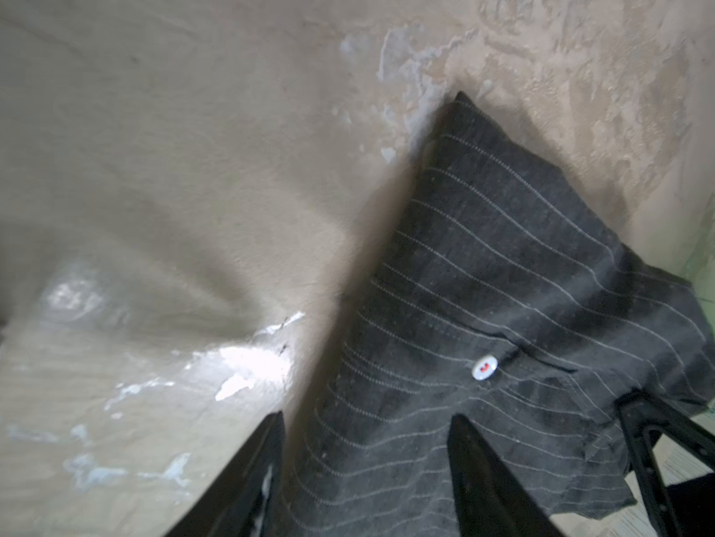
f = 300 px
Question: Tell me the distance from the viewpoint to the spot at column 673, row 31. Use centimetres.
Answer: 14cm from the camera.

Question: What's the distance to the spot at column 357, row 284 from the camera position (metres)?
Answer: It's roughly 0.12m from the lens.

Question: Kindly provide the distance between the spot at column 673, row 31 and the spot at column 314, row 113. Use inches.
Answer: roughly 8in

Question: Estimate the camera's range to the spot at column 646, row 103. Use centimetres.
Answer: Looks like 16cm.

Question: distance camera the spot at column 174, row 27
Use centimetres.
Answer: I'd estimate 7cm.

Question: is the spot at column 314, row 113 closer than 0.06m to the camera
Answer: nope

